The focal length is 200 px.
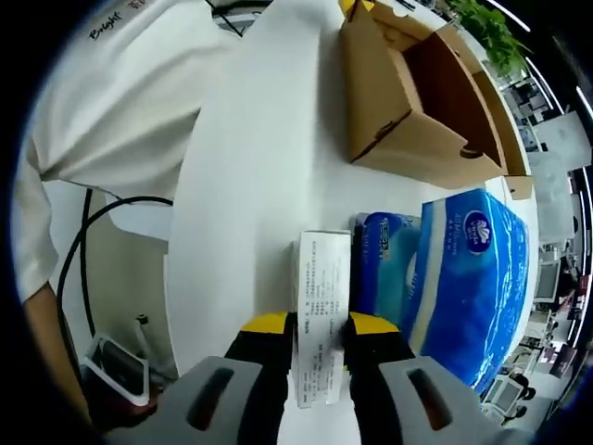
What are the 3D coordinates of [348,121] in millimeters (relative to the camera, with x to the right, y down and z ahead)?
(38, -109, 181)

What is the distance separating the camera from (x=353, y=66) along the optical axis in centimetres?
16.5

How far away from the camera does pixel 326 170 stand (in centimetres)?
17.1

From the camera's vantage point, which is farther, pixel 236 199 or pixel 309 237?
pixel 236 199

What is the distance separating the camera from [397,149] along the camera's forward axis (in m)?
0.138

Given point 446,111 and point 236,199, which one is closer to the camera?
point 236,199

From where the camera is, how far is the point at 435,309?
0.271ft

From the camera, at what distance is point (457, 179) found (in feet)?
0.567

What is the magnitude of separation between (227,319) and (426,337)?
0.478ft

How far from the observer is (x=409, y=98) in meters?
0.091

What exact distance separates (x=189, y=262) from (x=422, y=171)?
9.07 inches

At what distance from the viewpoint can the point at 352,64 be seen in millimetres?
167

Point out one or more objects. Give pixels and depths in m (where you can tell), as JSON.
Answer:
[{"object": "black cable", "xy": [83, 241]}, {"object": "shoe box", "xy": [417, 102], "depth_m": 0.218}, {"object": "blue tissue packs", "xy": [463, 278], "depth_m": 0.070}]

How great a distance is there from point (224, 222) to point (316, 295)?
0.321ft

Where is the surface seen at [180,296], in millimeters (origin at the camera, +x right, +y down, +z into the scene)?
(-111, 58, 128)

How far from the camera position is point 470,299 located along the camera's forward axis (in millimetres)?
64

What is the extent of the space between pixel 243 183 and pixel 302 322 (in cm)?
11.7
